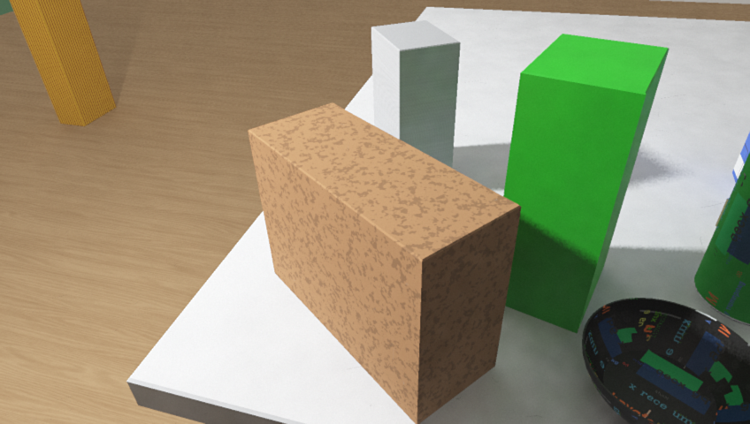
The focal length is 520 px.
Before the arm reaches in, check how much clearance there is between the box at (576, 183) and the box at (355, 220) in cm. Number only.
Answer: 4.2
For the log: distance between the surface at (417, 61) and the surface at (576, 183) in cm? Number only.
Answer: 19.4
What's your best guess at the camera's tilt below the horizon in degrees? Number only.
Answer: 35
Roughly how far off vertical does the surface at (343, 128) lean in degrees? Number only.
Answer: 90
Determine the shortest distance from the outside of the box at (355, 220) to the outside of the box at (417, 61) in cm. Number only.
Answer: 8.9
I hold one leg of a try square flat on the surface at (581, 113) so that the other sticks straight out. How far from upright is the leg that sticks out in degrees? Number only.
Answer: 90
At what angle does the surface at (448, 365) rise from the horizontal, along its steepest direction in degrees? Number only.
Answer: 90
